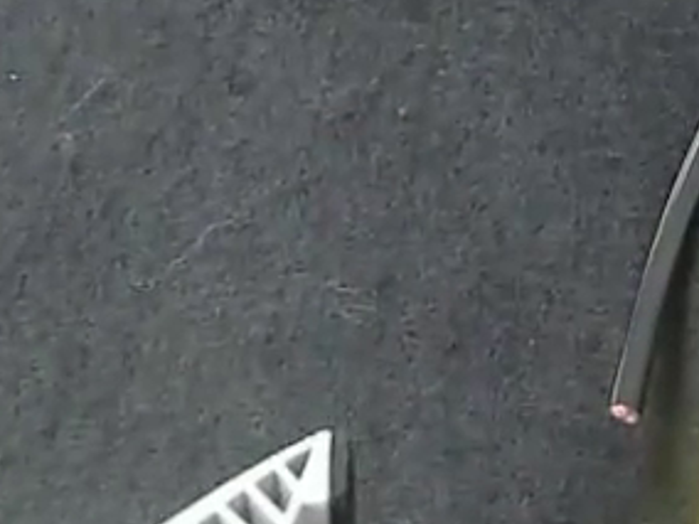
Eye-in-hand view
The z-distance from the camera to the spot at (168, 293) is 20 centimetres.
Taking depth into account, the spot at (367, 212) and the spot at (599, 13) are 6 centimetres apart.
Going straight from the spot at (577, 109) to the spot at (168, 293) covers 8 centimetres.
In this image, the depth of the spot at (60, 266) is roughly 21 centimetres.
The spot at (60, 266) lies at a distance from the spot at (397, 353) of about 6 centimetres.
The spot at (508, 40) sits 20 centimetres from the camera.
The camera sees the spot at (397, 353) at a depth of 19 centimetres.
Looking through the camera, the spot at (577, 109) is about 19 centimetres away.
